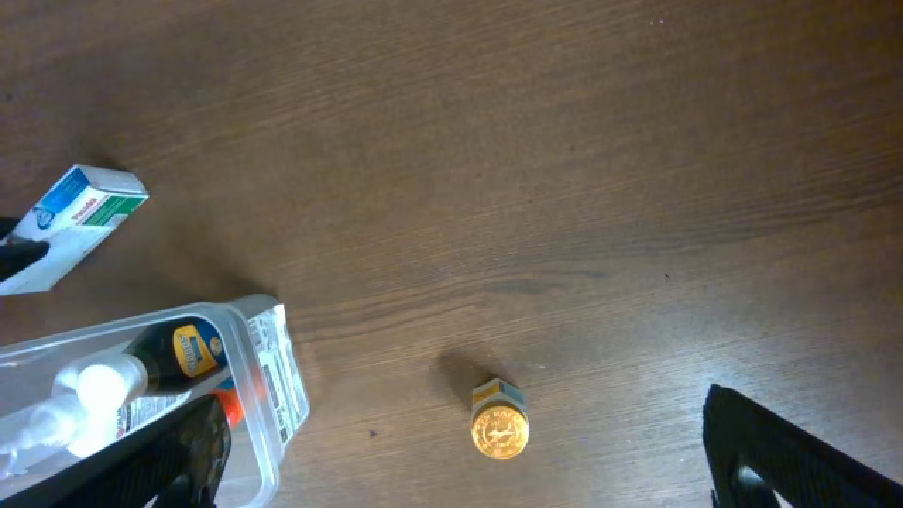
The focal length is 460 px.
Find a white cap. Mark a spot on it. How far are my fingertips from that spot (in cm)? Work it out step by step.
Where the fingertips would meet: at (446, 420), depth ≈ 9.5 cm
White cap: at (110, 385), depth ≈ 25.6 cm
Ahead = object depth - fingertip depth = 25.6 - 9.5 = 16.1 cm
Right of the fingertips ≈ -19.0 cm
Down from the fingertips ≈ 4.1 cm
Total distance = √(ahead² + right² + down²) = √(16.1² + (-19.0)² + 4.1²) = 25.2 cm
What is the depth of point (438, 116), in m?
0.347
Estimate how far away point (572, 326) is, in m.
0.356
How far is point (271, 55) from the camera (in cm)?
35.0
